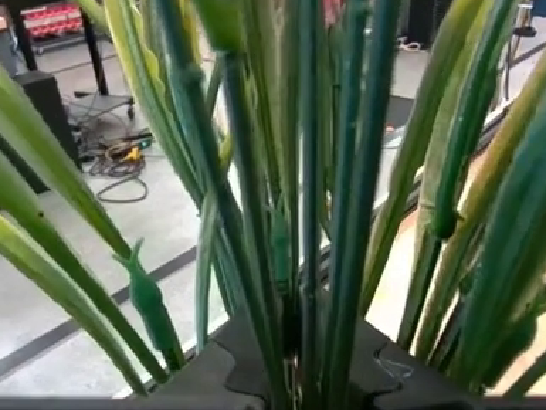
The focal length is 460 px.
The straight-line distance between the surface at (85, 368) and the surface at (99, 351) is 7.3 centimetres.
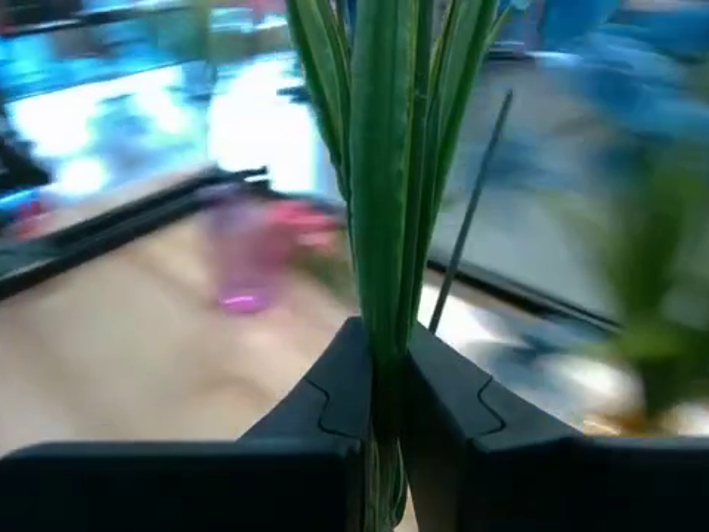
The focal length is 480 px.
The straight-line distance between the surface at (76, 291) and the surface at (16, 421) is 18.3 centimetres.
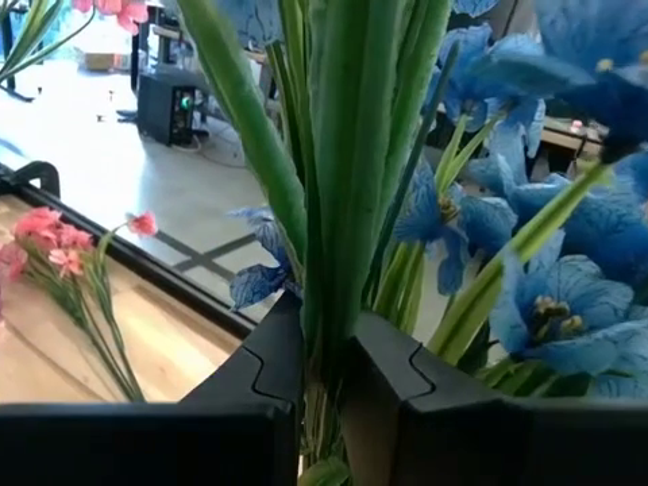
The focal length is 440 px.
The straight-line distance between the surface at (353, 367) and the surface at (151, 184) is 290.7 centimetres.
